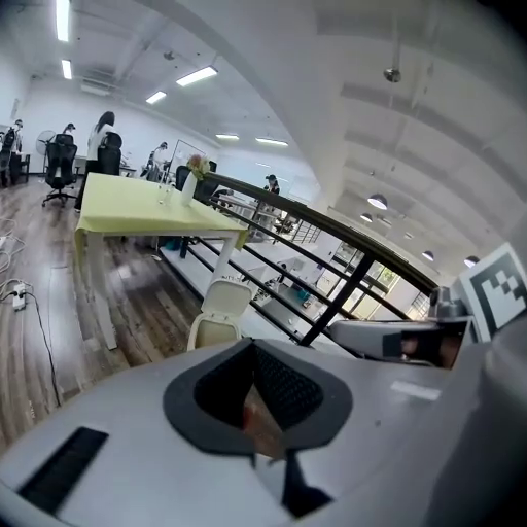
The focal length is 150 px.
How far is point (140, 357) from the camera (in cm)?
70.1
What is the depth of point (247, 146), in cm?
480.1
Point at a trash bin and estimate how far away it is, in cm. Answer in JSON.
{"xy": [217, 314], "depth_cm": 71.3}
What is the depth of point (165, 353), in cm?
79.5
